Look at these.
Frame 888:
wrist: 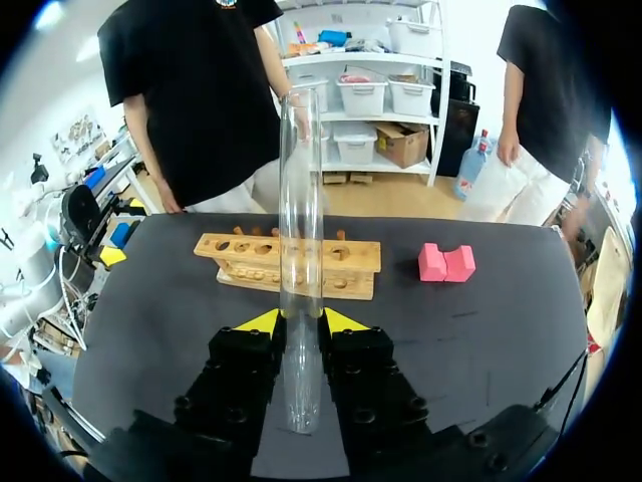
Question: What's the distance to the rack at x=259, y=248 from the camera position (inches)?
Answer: 10.0

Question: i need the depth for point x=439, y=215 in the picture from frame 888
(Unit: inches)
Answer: 51.4

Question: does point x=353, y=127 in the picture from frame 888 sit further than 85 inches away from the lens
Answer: No.

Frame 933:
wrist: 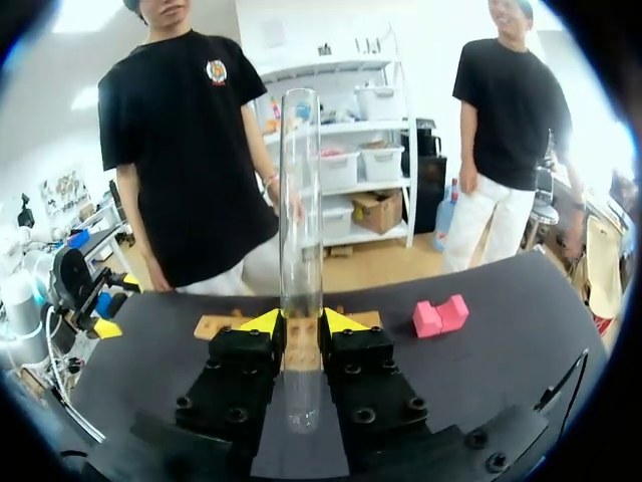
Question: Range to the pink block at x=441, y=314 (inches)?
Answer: 10.6

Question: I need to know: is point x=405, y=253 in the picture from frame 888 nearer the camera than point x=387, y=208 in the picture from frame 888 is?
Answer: Yes.

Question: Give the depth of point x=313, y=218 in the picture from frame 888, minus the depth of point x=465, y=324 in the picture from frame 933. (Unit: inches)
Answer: -6.1

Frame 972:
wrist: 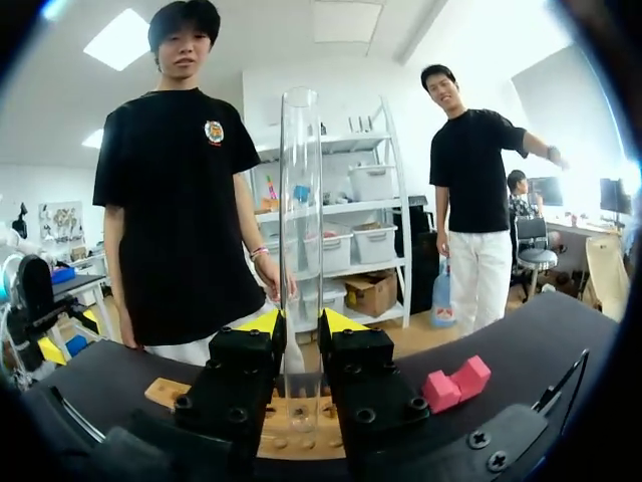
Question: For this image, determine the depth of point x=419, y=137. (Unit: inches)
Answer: 66.6

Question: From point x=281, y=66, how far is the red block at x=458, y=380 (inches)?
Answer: 96.0

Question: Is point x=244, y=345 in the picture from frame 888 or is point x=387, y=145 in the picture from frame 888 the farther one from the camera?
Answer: point x=387, y=145 in the picture from frame 888

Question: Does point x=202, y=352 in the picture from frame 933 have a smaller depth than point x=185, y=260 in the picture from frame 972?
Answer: Yes.

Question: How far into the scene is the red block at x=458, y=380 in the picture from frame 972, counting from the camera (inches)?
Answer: 6.7

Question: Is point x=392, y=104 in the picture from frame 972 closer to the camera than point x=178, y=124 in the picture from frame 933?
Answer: No.

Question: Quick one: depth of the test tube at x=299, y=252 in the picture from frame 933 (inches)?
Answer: 3.9

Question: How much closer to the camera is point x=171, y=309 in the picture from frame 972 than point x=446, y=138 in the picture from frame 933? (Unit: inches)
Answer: 48.0

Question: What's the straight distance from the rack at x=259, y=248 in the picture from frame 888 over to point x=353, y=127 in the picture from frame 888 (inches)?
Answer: 58.2

